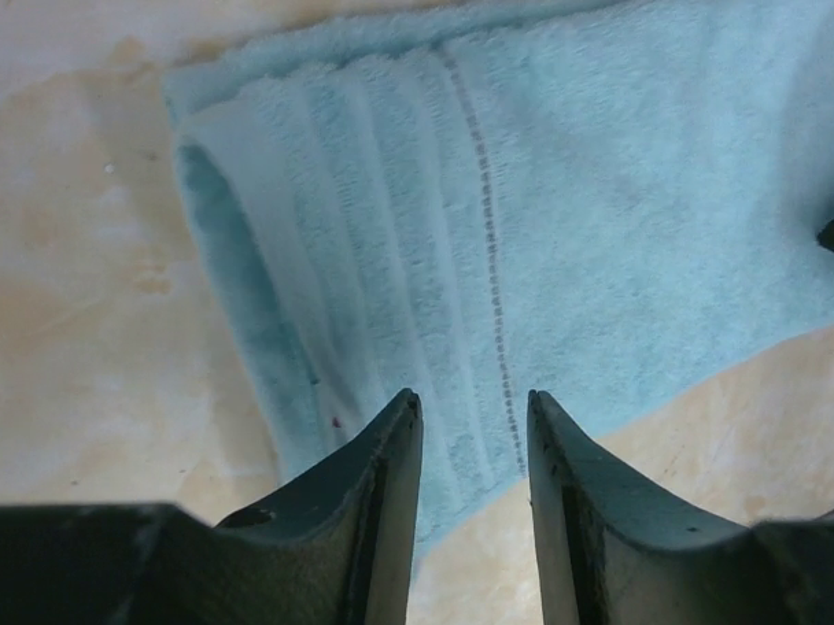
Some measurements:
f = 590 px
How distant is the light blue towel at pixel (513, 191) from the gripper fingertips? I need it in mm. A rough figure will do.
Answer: 71 mm.
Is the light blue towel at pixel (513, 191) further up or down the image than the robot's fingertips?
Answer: Up.
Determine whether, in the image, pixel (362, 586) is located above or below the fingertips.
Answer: Below.
